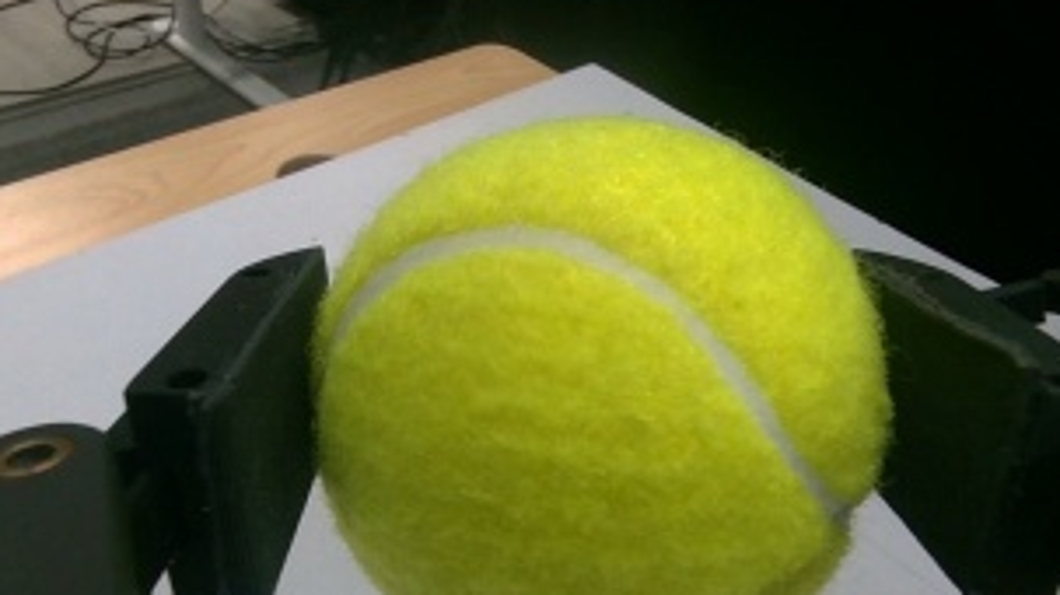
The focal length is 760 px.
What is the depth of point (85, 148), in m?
1.529
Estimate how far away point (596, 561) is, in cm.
7.8
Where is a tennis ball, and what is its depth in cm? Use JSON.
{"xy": [603, 404], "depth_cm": 7.5}
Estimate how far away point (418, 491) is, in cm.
8.3
